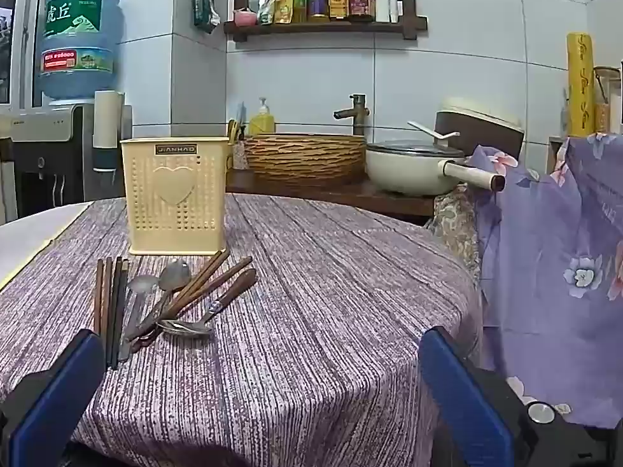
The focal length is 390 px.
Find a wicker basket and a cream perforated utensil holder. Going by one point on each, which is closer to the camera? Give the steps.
Wicker basket: pixel (282, 157), depth ≈ 106.6 cm
Cream perforated utensil holder: pixel (172, 177), depth ≈ 49.0 cm
Depths: 49.0 < 106.6
Closer to the camera: cream perforated utensil holder
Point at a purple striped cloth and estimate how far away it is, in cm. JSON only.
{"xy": [303, 415], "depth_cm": 23.2}
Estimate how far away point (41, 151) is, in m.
1.046
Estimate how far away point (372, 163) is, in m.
1.003
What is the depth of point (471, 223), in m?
0.870
